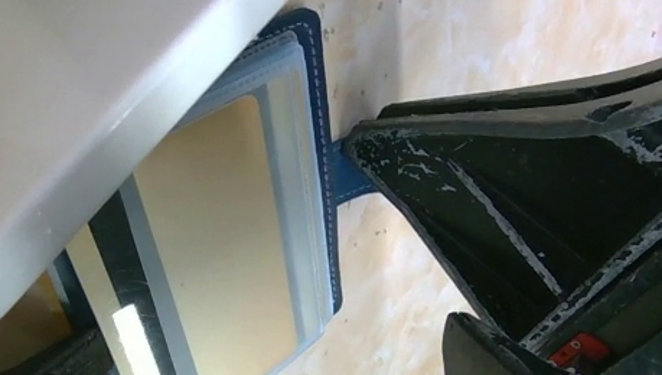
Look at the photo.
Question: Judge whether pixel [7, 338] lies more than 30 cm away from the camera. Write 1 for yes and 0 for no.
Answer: 0

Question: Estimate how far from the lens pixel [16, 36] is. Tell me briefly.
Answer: The range from the camera to pixel [16, 36] is 8.4 cm.

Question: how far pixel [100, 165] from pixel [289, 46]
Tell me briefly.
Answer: Pixel [100, 165] and pixel [289, 46] sit about 9.6 cm from each other.

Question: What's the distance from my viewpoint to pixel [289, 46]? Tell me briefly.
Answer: From the lens, pixel [289, 46] is about 15.4 cm away.

